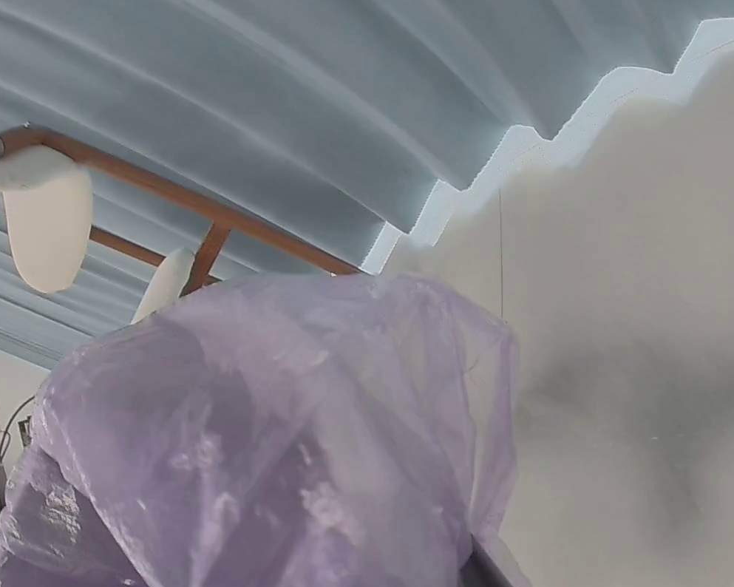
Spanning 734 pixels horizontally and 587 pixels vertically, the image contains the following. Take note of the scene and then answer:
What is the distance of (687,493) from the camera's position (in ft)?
0.812

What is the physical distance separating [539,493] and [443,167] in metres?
0.557

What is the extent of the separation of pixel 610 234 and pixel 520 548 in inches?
16.46

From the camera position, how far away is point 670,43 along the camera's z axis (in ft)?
1.285

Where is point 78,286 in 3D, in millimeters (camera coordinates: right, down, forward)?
(-1129, -57, 1338)

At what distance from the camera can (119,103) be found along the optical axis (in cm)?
68.9

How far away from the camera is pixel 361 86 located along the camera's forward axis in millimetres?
582

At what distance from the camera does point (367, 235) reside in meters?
0.957

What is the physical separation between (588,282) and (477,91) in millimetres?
398

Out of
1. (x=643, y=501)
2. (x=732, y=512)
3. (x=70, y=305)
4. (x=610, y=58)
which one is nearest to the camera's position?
(x=732, y=512)

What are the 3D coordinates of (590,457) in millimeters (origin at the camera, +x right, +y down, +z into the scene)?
(242, 176, 347)

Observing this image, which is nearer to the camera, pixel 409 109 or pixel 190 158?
pixel 409 109

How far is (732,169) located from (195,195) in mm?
709

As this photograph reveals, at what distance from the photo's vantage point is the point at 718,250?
12.43 inches

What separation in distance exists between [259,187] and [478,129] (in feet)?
1.571

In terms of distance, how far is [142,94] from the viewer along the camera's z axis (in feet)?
2.281

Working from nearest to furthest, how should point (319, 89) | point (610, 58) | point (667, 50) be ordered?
point (667, 50), point (610, 58), point (319, 89)

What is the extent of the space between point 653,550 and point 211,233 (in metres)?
0.676

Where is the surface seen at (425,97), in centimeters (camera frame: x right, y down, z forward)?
(9.1, -33.3, 61.7)

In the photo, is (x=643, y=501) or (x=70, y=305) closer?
(x=643, y=501)

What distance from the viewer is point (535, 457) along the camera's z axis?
15.88 inches

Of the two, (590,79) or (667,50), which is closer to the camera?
(667,50)

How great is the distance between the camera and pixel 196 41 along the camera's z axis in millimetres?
589
